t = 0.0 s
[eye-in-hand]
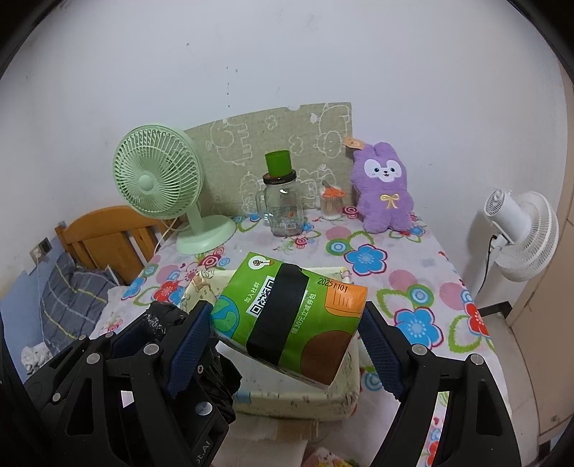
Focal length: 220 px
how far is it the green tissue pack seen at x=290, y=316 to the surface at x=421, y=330 Best guess: 25.7 cm.
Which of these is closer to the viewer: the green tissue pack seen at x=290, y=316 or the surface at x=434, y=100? The green tissue pack seen at x=290, y=316, I think.
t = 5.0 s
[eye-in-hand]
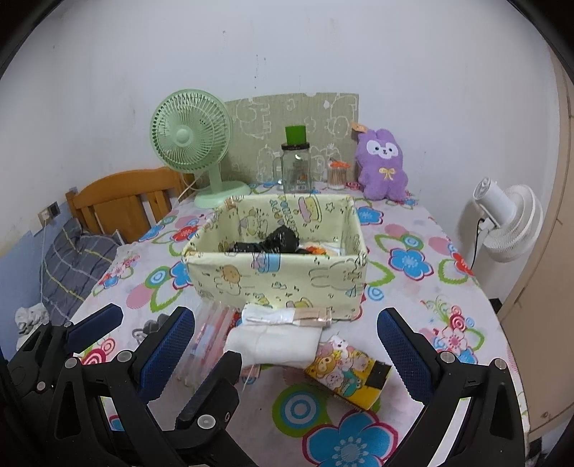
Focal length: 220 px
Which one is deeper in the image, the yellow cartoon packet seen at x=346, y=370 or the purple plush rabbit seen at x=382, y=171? The purple plush rabbit, it's more distant.
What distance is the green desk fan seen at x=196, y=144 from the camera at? Roughly 43.7 cm.
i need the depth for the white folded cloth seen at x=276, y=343 19.2 cm or so.
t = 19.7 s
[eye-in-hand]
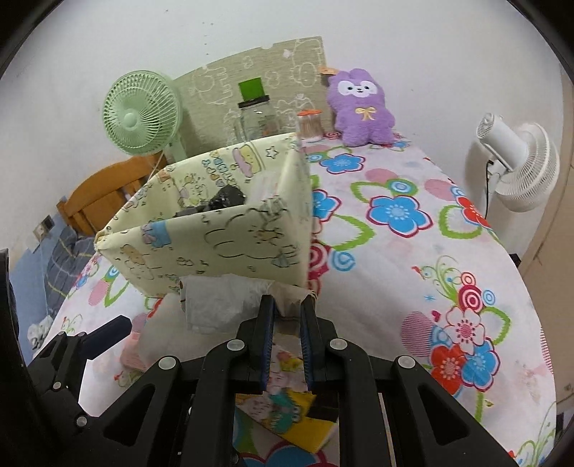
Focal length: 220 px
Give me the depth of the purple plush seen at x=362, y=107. Approximately 38.1 cm.
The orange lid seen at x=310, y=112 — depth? Maybe 43.2 cm.
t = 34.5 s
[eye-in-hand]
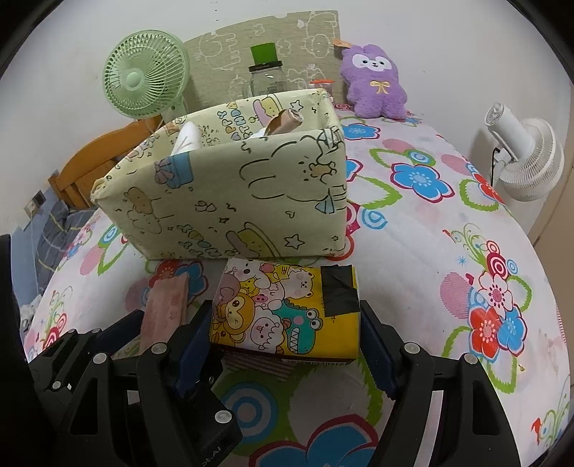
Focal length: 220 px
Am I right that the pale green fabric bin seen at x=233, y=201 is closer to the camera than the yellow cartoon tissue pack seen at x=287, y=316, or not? No
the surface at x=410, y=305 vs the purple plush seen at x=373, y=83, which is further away The purple plush seen at x=373, y=83 is the more distant one.
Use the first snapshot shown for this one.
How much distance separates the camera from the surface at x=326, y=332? Looks like 9.4 cm.
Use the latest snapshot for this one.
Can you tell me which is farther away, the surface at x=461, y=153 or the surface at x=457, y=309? Probably the surface at x=461, y=153.
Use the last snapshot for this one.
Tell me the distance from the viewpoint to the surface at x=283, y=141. Maybe 9.8 cm.
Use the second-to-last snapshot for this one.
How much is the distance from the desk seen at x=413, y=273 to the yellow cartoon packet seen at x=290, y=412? Roughly 15.2 cm in a straight line.
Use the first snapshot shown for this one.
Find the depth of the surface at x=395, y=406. Around 17.9 cm.
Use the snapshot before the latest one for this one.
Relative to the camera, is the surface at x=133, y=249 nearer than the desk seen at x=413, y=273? Yes
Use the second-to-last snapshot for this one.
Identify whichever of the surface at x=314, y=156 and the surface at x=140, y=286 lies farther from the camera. I think the surface at x=314, y=156.
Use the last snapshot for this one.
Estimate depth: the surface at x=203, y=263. About 18.6 cm.
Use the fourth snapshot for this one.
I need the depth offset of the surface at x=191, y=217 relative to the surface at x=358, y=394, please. Looks like 4.2 cm.
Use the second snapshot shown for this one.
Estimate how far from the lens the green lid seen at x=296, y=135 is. That's 49.3 cm.
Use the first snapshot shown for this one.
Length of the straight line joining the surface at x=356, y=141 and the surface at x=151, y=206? Approximately 49.7 cm.
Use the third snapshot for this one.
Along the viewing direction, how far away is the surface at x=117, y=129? Estimated at 34.9 cm.
